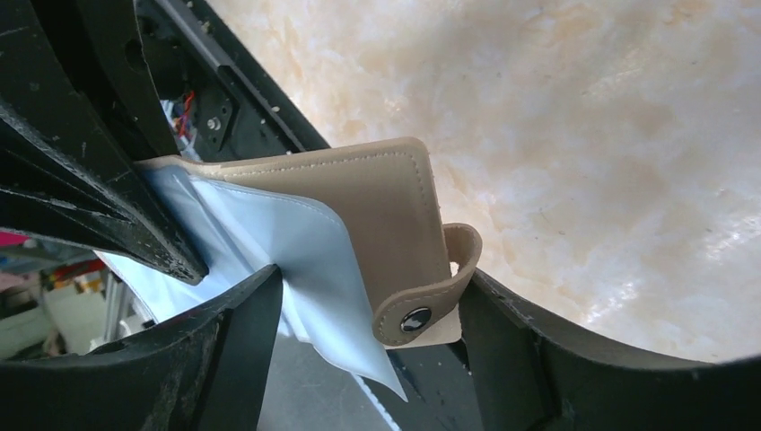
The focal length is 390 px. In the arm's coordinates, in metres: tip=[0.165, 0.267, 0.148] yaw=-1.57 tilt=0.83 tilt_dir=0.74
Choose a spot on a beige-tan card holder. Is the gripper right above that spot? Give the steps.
Beige-tan card holder: at (368, 179)
Where the gripper would land: (370, 271)
Offset right in the picture ≈ 0.018 m
Offset up in the picture ≈ 0.042 m
Picture right, in the arm's axes = (cos(yaw), sin(yaw)) = (cos(-1.57), sin(-1.57)) = (0.001, -1.000)
Picture up, in the arm's axes = (-sin(yaw), cos(yaw)) = (1.000, 0.001)
Move = offset right × picture right + offset up × picture up = 0.018 × (0.001, -1.000) + 0.042 × (1.000, 0.001) = (0.042, -0.018) m
Target = tip + move = (0.165, 0.267) + (0.042, -0.018) = (0.207, 0.249) m
Length of the move = √(0.042² + (-0.018)²) = 0.046 m
Lined up (within 0.02 m)? 0.046 ≥ 0.02, so no
